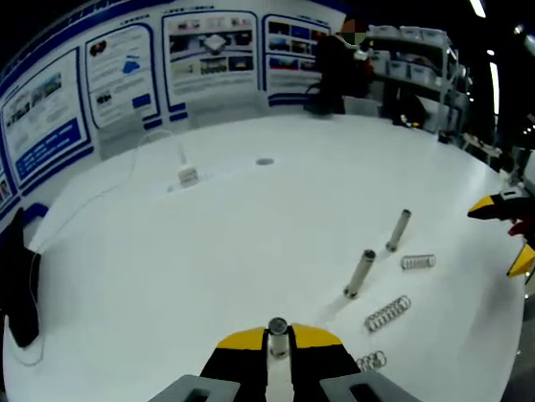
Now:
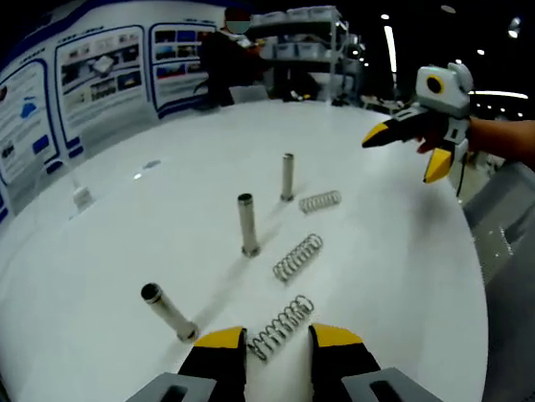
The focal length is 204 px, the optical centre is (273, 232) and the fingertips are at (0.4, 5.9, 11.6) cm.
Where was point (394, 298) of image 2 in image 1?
[442, 372]
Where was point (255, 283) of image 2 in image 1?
[347, 325]
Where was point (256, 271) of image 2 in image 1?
[350, 315]
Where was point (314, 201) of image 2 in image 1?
[414, 261]
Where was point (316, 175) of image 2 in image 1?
[419, 228]
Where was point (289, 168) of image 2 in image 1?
[403, 224]
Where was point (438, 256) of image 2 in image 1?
[490, 343]
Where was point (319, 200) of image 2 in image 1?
[418, 260]
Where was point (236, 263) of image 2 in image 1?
[336, 300]
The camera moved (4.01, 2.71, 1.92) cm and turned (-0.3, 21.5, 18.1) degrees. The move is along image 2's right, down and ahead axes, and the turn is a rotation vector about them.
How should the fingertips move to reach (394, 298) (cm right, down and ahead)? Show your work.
In image 1: (442, 372)
Lens distortion: too large to triangulate
Depth ≈ 14.3 cm
Right of the camera ≈ 10.1 cm
Down from the camera ≈ 5.6 cm
Offset = (right, down, depth) - fingertips = (10.1, 5.6, 14.3) - (0.4, 5.9, 11.6) = (9.7, -0.3, 2.7) cm
Is that point where the fingertips would close? no
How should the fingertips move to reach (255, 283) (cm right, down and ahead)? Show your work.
In image 1: (347, 325)
Lens distortion: too large to triangulate
Depth ≈ 16.0 cm
Right of the camera = (x - centre x) × depth / focal length = (255 - 273) × 16.0 / 204 = -1.4 cm
Down from the camera = (y - centre y) × depth / focal length = (283 - 232) × 16.0 / 204 = 4.0 cm
Offset = (right, down, depth) - fingertips = (-1.4, 4.0, 16.0) - (0.4, 5.9, 11.6) = (-1.8, -1.9, 4.4) cm
Is that point where the fingertips would close? no
